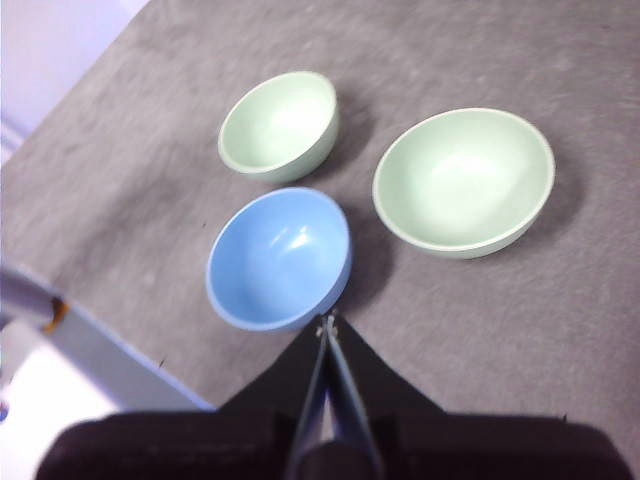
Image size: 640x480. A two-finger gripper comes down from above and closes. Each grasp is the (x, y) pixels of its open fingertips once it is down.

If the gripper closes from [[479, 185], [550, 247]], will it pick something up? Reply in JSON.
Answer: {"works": true}

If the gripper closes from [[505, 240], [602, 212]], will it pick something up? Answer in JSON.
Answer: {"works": false, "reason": "finger_hits_object"}

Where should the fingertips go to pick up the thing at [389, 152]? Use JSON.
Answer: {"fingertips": [[481, 190], [563, 170]]}

